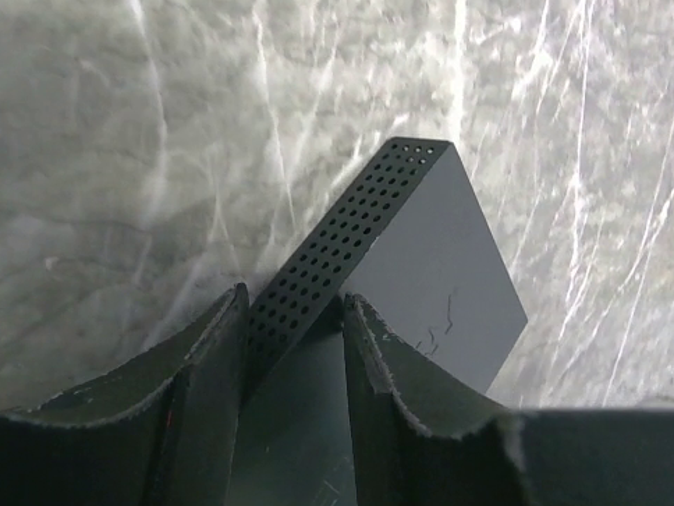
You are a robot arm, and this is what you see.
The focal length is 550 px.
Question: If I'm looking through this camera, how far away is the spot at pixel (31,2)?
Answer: Approx. 0.107 m.

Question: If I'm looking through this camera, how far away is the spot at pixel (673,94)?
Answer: Approx. 0.365 m.

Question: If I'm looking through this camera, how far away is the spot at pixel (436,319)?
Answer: Approx. 0.194 m.

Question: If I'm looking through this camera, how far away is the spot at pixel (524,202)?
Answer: Approx. 0.259 m.

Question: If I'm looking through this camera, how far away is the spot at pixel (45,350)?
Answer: Approx. 0.124 m.

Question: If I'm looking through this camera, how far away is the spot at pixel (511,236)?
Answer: Approx. 0.257 m.

